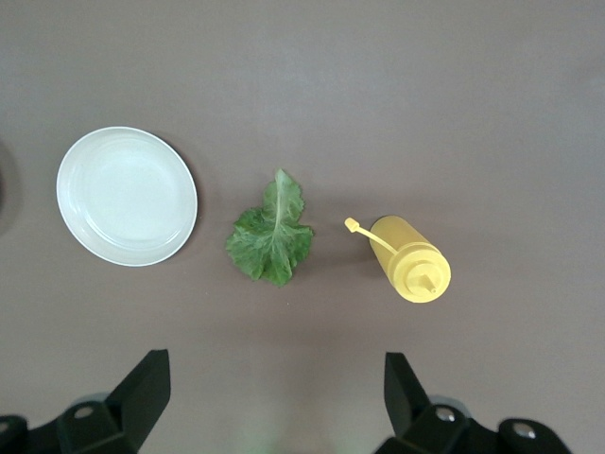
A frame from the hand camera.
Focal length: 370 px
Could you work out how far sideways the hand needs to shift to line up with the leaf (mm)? About 39 mm left.
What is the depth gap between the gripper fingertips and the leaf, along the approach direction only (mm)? About 370 mm.
